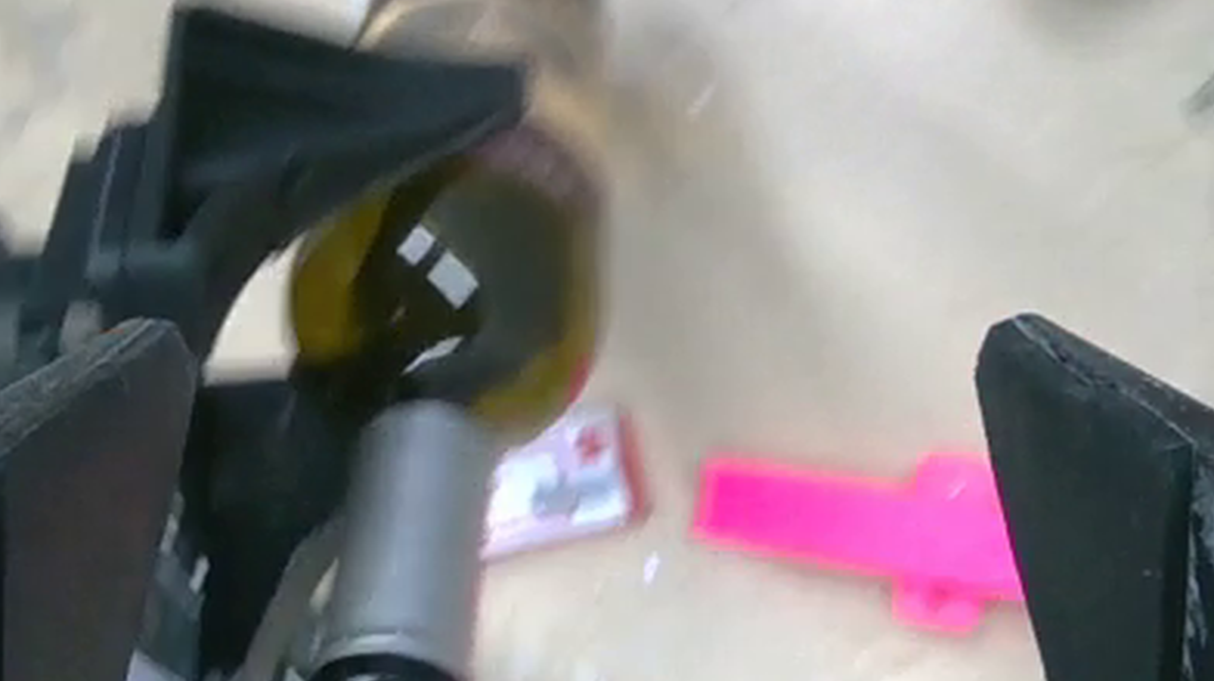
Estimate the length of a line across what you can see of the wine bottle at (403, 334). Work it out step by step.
True size ≈ 6.9 cm
Opposite edges: (295, 334), (596, 334)
Size in the image = 596 − 295 = 301 px
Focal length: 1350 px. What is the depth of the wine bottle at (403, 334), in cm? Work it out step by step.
Depth = focal length × true size ÷ size in the image = 1350 × 6.9 ÷ 301 = 30.9 cm
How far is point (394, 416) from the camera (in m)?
0.299
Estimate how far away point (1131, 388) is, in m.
0.115
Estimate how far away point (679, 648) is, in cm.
44.8
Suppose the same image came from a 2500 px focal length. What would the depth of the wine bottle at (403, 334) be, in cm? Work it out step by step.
Depth = focal length × true size ÷ size in the image = 2500 × 6.9 ÷ 301 = 57.3 cm
